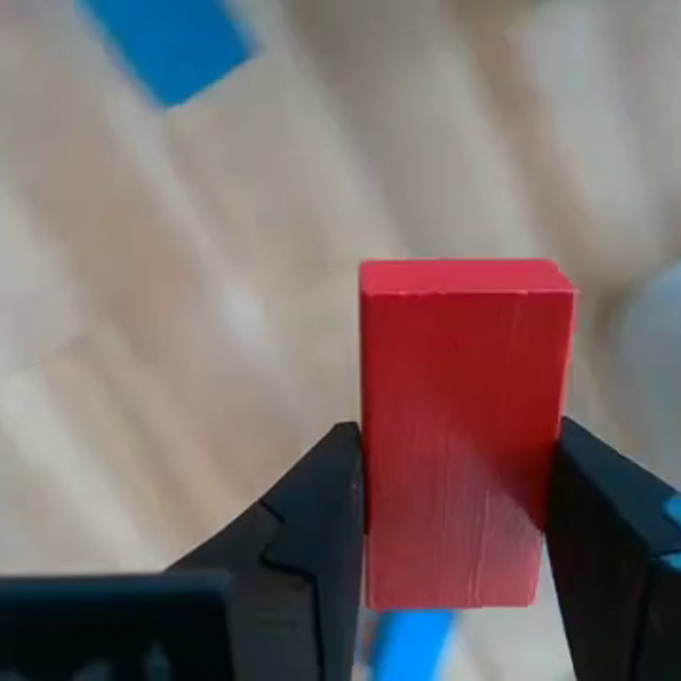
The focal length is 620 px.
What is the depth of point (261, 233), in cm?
19.4
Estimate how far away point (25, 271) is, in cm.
18.4
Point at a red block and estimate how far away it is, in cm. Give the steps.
Position in the image: (460, 430)
Edge pixels: (362, 436), (557, 436)
Apparent size = 557 - 362 = 195 px
Actual size ~ 2.9 cm
Distance = focal length * actual size / apparent size = 620 * 2.9 / 195 = 9.2 cm
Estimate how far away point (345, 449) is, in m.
0.094
